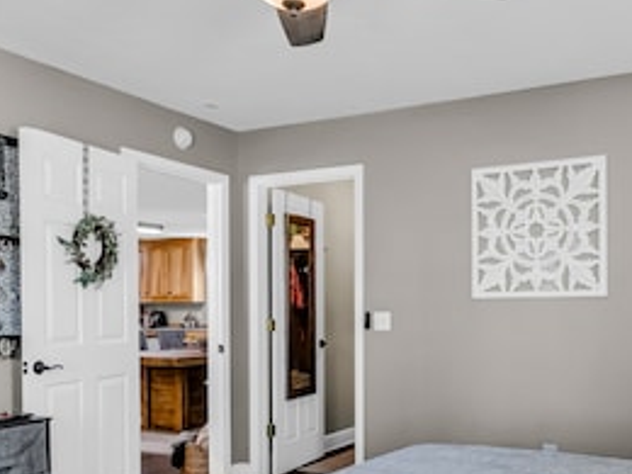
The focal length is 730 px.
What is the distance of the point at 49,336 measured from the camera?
3.73 meters

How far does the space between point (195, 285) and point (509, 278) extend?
17.5 ft

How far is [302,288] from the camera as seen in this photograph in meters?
5.66

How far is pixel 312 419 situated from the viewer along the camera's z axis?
565 centimetres

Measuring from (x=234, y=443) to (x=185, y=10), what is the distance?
2.99 meters

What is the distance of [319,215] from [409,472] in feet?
12.0

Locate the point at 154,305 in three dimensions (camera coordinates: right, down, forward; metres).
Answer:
(-1.99, 0.88, 9.34)

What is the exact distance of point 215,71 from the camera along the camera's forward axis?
13.2 feet

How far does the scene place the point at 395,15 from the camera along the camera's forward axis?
3.28 m

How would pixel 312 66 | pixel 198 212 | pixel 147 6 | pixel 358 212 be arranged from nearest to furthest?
pixel 147 6 → pixel 312 66 → pixel 358 212 → pixel 198 212

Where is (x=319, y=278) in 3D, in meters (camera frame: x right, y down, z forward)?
(0.05, 0.34, 5.87)

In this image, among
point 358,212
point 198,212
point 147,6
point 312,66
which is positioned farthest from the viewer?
point 198,212

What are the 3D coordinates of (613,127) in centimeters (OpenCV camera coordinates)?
(164, -59, 397)

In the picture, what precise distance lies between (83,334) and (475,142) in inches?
97.3

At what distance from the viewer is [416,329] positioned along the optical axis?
179 inches

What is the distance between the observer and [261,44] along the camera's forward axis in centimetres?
364

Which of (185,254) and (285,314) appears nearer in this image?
(285,314)

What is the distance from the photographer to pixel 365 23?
336 cm

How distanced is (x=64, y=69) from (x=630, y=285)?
3.22m

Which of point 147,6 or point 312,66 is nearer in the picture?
point 147,6

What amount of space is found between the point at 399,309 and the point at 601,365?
4.22 ft

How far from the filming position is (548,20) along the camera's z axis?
3.28m

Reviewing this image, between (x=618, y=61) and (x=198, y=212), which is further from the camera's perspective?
(x=198, y=212)
